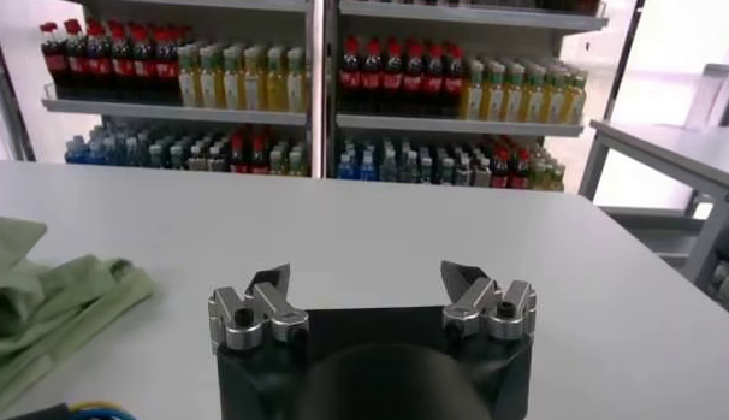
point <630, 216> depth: 212.5 cm
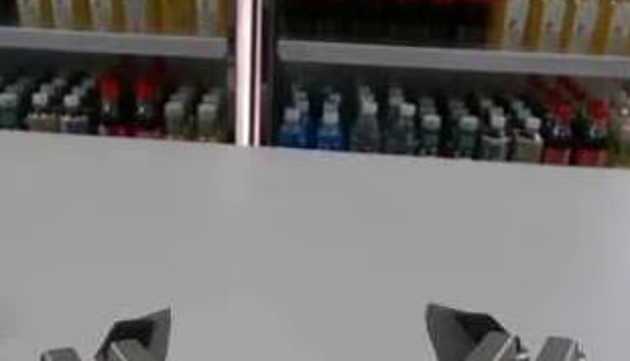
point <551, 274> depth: 43.3 cm
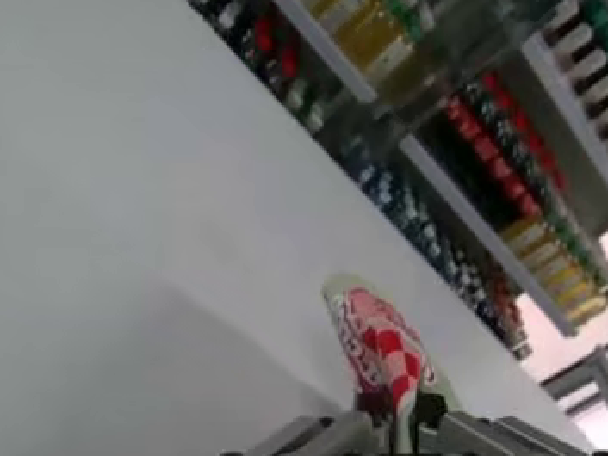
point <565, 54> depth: 129.0 cm
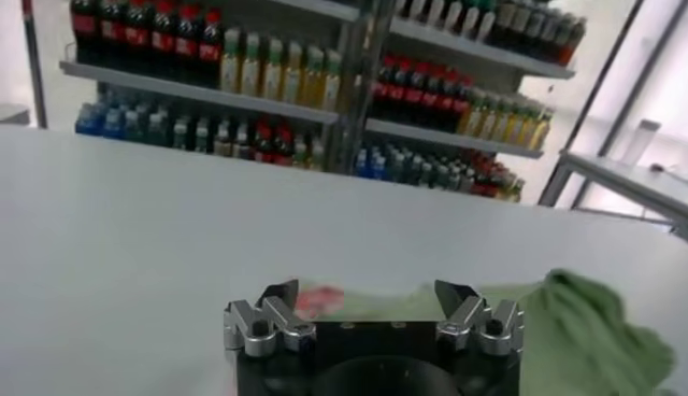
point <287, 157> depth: 136.3 cm
